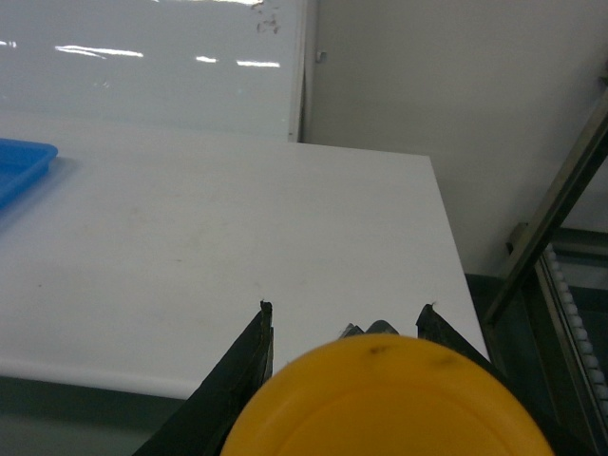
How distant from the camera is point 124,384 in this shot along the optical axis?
0.352 metres

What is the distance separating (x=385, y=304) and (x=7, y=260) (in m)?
0.449

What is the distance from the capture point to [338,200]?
0.586 meters

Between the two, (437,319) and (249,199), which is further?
(249,199)

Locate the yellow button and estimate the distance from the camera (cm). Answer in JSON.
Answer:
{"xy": [385, 403], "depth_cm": 6.3}

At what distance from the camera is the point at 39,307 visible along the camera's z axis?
40.3 cm

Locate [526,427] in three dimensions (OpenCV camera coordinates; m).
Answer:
(0.036, 0.032, 0.063)

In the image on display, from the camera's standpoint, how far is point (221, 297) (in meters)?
0.429

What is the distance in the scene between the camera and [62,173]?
0.589 metres

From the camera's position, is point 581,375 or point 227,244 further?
point 581,375

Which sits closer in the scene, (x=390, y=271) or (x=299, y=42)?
(x=390, y=271)

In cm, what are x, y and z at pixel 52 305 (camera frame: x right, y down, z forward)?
(-27.8, 7.1, 40.7)

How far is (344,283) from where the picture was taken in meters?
0.459

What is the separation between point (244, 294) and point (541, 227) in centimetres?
86.1

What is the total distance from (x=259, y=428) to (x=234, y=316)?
0.353 meters

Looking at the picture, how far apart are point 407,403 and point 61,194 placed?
623mm

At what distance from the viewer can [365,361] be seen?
70mm

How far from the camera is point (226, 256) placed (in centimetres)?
47.7

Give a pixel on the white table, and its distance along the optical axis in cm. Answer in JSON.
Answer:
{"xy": [238, 246], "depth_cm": 49.4}
